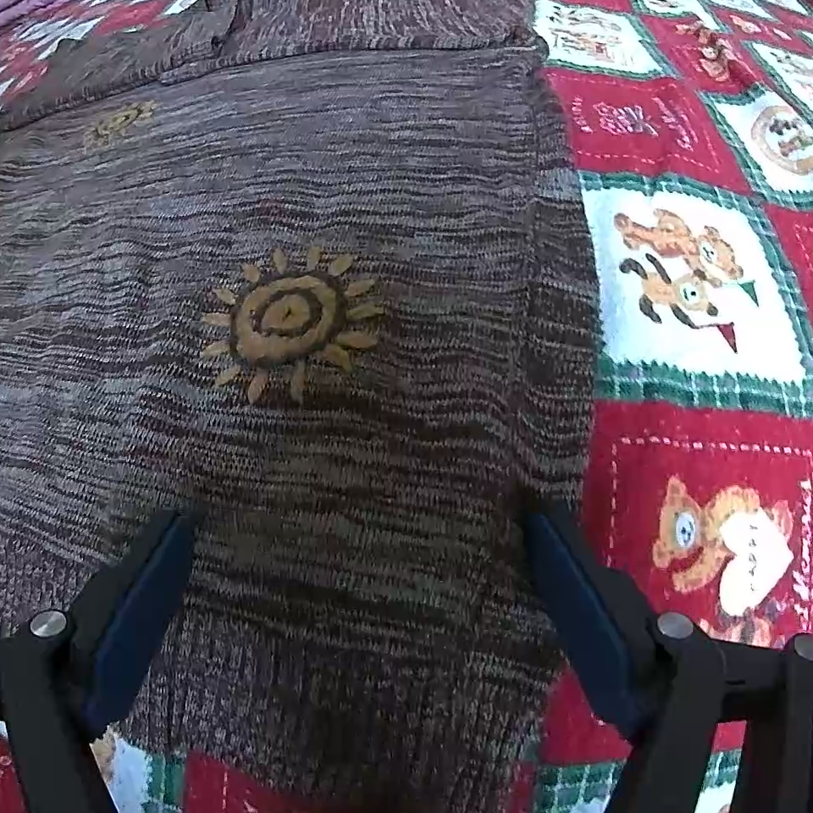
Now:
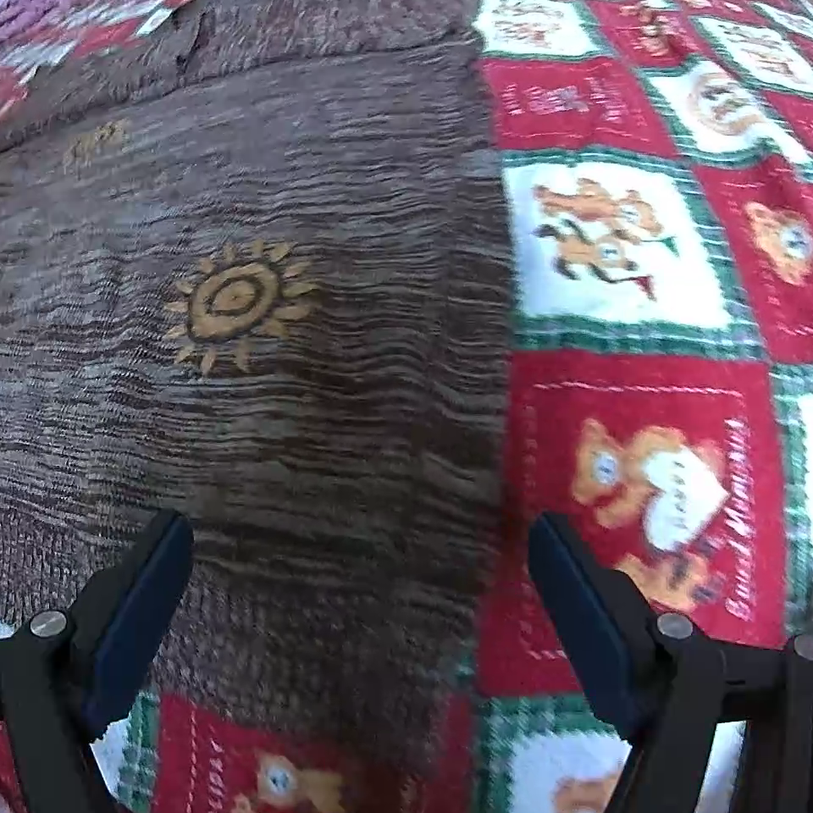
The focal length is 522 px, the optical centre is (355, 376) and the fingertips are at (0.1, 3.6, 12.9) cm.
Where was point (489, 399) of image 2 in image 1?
[572, 457]
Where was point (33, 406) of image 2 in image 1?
[44, 418]
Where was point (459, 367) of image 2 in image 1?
[540, 419]
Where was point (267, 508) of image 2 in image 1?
[325, 566]
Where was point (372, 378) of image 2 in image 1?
[447, 424]
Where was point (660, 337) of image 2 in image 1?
[740, 391]
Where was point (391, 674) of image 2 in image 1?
[458, 749]
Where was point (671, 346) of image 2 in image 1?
[749, 401]
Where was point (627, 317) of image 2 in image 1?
[710, 367]
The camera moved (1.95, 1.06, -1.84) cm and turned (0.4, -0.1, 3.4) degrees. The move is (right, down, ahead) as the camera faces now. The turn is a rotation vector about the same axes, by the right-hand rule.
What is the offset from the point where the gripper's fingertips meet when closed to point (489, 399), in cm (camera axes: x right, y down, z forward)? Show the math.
Match in image 1: (572, 457)
Lens distortion: too large to triangulate
Depth ≈ 14.1 cm
Right of the camera = (x - centre x) × depth / focal length = (489 - 355) × 14.1 / 522 = 3.6 cm
Down from the camera = (y - centre y) × depth / focal length = (399 - 376) × 14.1 / 522 = 0.6 cm
Offset = (right, down, depth) - fingertips = (3.6, 0.6, 14.1) - (0.1, 3.6, 12.9) = (3.5, -3.0, 1.2) cm
Would the fingertips close on that exact spot? no
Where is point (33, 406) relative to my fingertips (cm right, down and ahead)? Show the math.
Match in image 1: (44, 418)
Lens distortion: too large to triangulate
Depth ≈ 17.4 cm
Right of the camera ≈ -12.5 cm
Down from the camera ≈ 1.1 cm
Offset = (right, down, depth) - fingertips = (-12.5, 1.1, 17.4) - (0.1, 3.6, 12.9) = (-12.6, -2.5, 4.5) cm
Would the fingertips close on that exact spot? no
